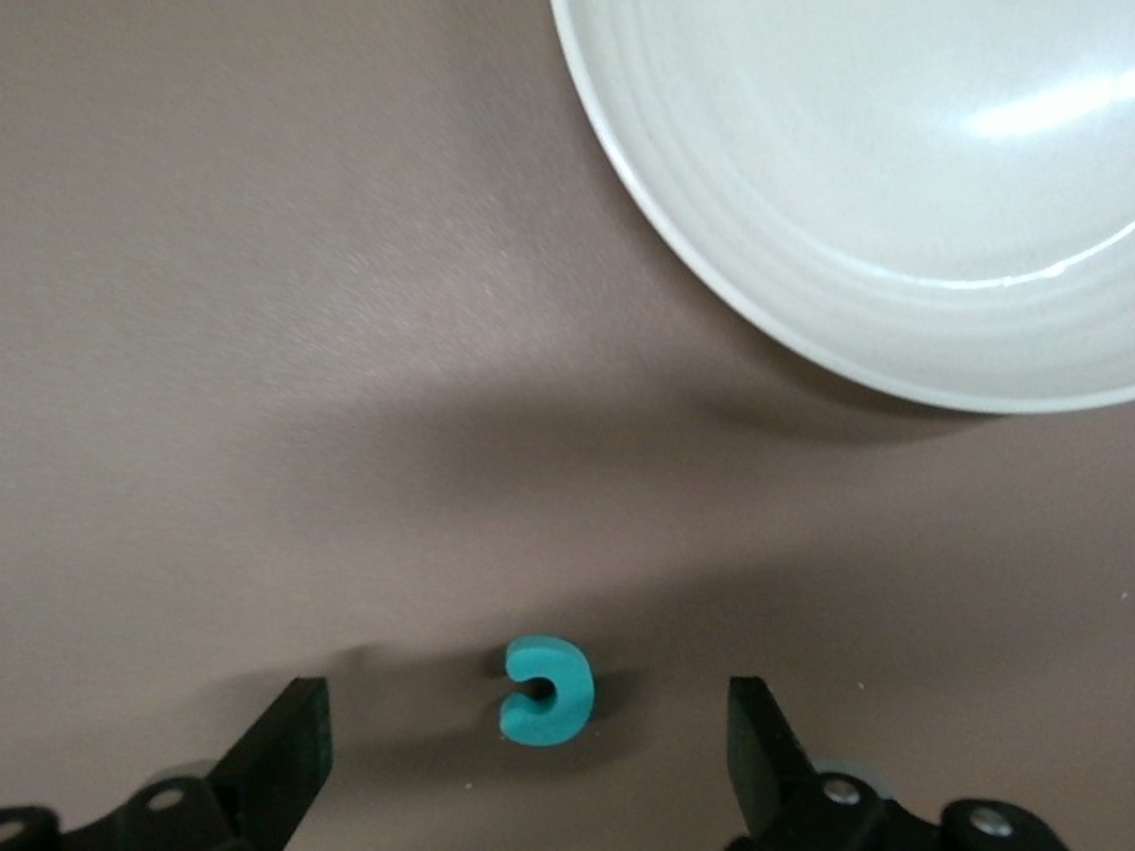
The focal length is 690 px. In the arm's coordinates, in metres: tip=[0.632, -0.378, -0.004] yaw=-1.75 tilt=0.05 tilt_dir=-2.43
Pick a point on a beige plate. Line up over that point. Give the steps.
Beige plate: at (885, 158)
Spot straight below the gripper: (530, 684)
Gap right in the picture ≈ 0.087 m
Gap up in the picture ≈ 0.125 m
Picture right, in the arm's axes = (cos(yaw), sin(yaw)) = (cos(-1.75), sin(-1.75)) = (-0.178, -0.984)
Picture up, in the arm's axes = (-sin(yaw), cos(yaw)) = (0.984, -0.178)
Move = gap right × picture right + gap up × picture up = 0.087 × (-0.178, -0.984) + 0.125 × (0.984, -0.178) = (0.108, -0.108) m
Goal = tip + move = (0.632, -0.378) + (0.108, -0.108) = (0.740, -0.486) m
Distance to move = √(0.108² + (-0.108)²) = 0.153 m
Lined up to begin with (within 0.02 m)? 0.153 ≥ 0.02, so no
